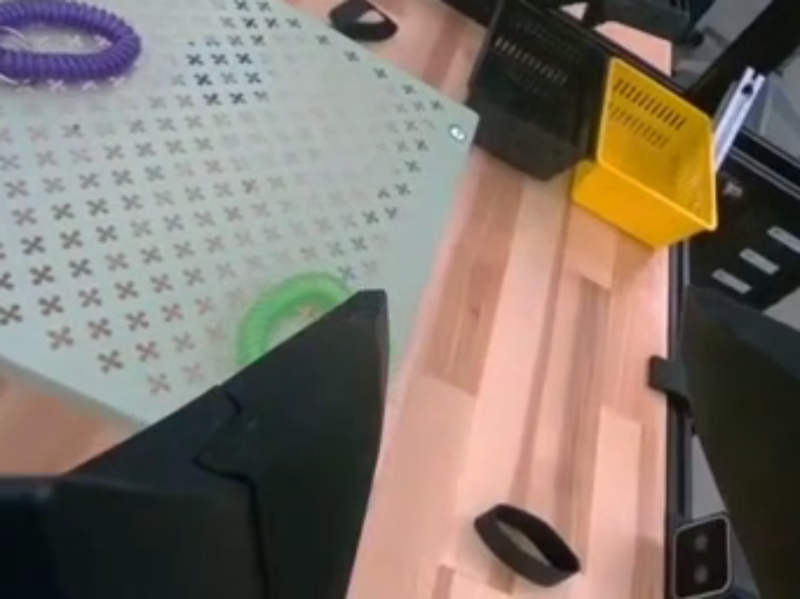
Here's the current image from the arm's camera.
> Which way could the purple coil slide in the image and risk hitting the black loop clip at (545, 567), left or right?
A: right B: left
A
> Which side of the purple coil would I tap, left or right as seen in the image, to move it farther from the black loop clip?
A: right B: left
A
